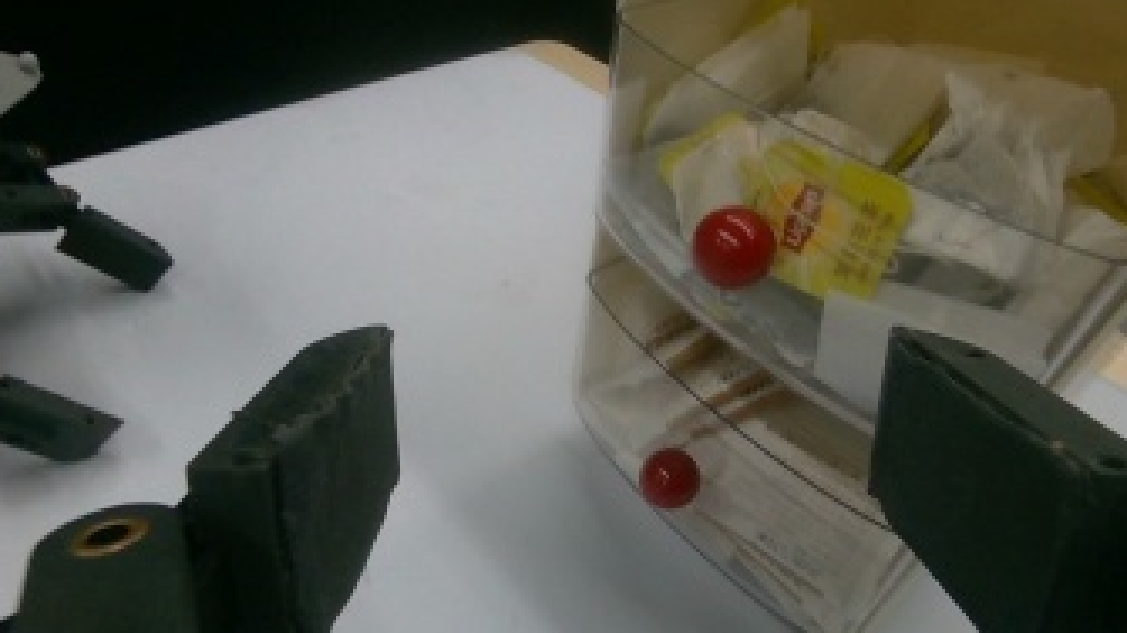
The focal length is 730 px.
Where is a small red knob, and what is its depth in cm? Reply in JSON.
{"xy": [671, 479], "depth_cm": 20.4}
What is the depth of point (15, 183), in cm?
29.3
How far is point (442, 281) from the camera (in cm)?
35.2
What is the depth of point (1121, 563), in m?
0.066
